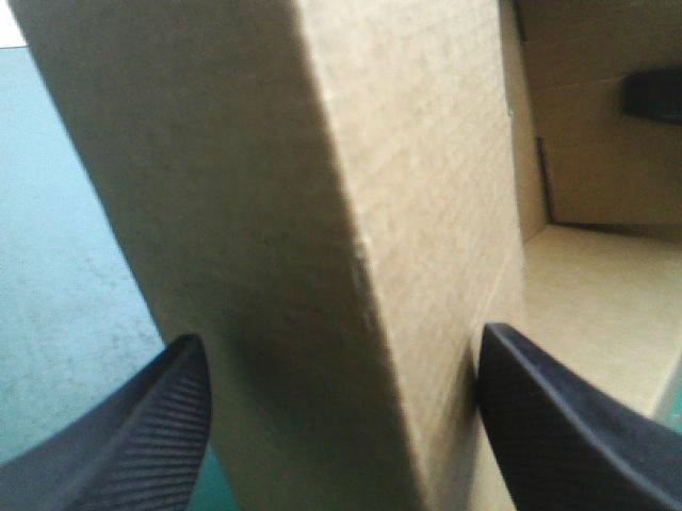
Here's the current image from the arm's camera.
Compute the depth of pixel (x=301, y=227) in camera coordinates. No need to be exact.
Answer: 8 cm.
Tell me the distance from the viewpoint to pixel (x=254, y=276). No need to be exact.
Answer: Maybe 10 cm.
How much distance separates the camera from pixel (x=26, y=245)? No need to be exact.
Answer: Depth: 40 cm.
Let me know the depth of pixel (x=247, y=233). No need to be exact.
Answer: I'd say 9 cm.
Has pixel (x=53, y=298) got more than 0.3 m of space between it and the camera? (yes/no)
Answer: Yes.
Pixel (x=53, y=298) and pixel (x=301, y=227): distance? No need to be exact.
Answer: About 36 cm.
